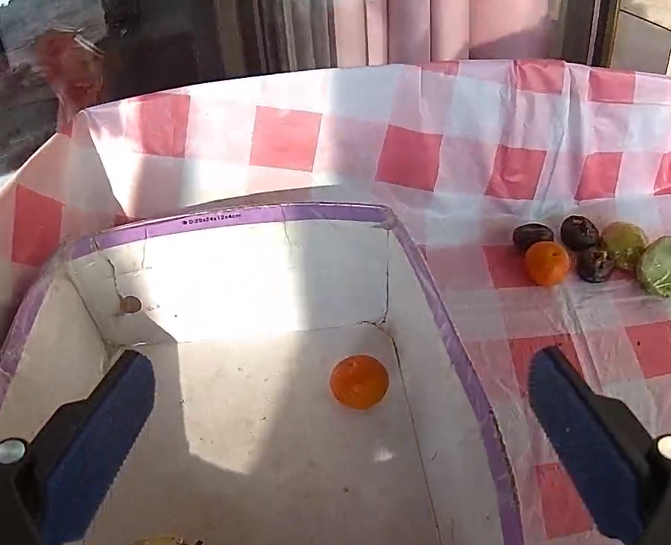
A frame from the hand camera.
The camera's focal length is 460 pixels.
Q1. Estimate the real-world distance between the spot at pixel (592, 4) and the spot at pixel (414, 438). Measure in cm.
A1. 61.8 centimetres.

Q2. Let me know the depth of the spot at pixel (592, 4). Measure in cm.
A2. 49.7 centimetres.

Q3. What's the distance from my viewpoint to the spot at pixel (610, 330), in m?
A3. 0.340 metres.

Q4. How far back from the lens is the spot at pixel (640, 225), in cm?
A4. 42.3 centimetres.

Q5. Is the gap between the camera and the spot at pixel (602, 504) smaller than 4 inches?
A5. Yes.

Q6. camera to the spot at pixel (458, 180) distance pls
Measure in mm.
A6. 410 millimetres.

